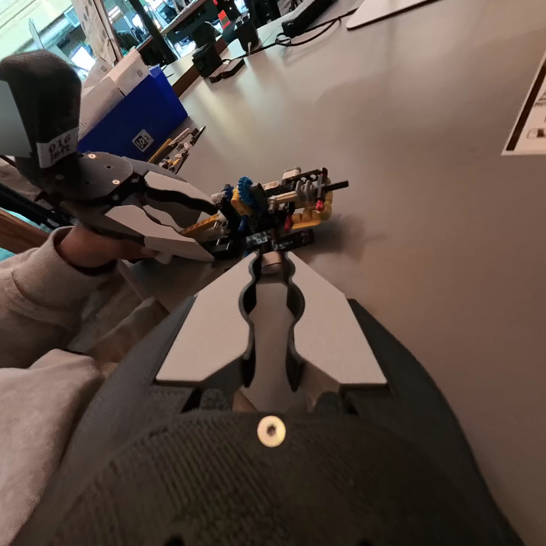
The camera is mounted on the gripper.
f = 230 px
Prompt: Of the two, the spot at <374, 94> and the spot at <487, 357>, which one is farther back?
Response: I think the spot at <374, 94>.

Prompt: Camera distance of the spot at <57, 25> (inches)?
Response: Its depth is about 157.7 inches.

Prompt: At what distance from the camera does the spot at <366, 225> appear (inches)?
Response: Close to 7.1 inches.

